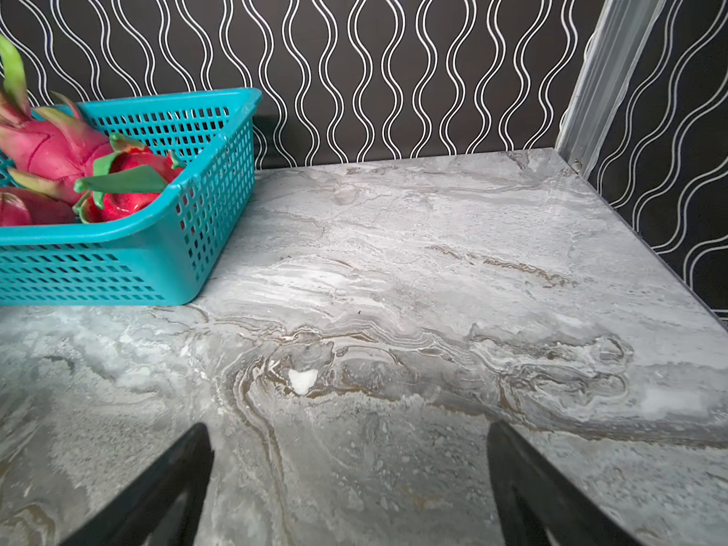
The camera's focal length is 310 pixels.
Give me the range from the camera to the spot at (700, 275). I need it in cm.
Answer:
~29.1 cm.
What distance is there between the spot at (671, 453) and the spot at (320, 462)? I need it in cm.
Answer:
~19.7 cm.
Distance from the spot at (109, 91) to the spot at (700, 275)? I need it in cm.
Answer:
~73.6 cm.
